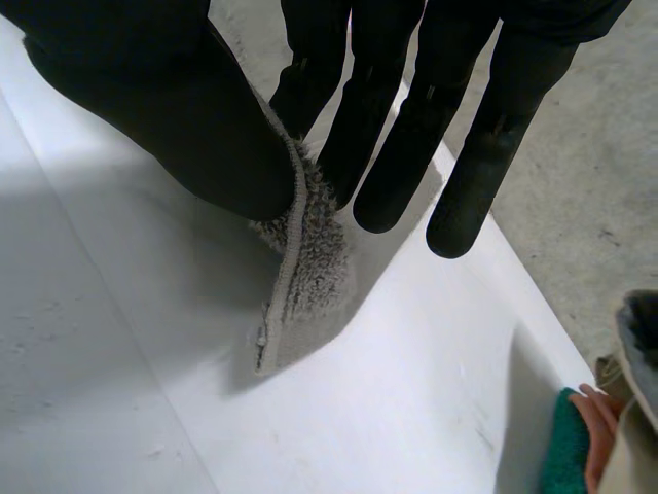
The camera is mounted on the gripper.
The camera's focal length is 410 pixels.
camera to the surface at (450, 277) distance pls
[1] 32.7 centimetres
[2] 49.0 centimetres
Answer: 1
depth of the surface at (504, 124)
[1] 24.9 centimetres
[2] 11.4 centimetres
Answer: 2
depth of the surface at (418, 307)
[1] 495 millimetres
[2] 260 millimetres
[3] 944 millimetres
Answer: 2
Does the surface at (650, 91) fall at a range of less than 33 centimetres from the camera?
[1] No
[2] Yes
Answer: 1
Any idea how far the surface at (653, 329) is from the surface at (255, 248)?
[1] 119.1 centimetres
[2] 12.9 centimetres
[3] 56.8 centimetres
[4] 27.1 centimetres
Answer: 4
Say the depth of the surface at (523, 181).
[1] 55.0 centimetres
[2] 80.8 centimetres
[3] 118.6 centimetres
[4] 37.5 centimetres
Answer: 1
